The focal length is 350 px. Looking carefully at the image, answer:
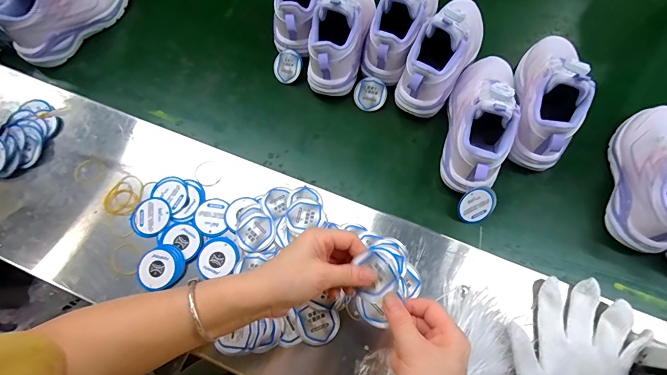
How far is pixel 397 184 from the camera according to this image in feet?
1.589

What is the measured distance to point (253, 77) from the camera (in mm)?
555

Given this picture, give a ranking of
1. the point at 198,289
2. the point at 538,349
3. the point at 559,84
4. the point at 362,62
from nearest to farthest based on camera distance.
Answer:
the point at 198,289, the point at 538,349, the point at 559,84, the point at 362,62

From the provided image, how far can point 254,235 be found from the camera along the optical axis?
1.413 ft

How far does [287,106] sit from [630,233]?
486 mm

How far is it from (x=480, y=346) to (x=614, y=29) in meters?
0.557

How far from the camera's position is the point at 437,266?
42.3 cm

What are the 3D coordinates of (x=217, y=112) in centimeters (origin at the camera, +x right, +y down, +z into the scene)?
(-17.6, -11.4, 53.1)

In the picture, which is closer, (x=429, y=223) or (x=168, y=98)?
(x=429, y=223)

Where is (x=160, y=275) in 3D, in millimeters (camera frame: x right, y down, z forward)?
(-205, 104, 415)

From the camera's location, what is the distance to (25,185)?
0.456 m

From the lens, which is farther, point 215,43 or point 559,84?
point 215,43

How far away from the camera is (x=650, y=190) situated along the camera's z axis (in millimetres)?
410

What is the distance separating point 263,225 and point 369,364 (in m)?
0.200

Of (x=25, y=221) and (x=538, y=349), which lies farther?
(x=25, y=221)

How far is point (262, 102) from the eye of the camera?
1.798 ft

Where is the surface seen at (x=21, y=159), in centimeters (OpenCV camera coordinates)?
(-40.6, -3.6, 45.6)

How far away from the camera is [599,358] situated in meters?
0.372

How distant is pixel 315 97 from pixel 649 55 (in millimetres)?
520

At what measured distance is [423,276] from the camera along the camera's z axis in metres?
0.417

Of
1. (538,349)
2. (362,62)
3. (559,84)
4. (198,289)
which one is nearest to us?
(198,289)

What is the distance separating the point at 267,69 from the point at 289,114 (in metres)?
0.085

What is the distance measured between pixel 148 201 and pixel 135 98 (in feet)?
0.643
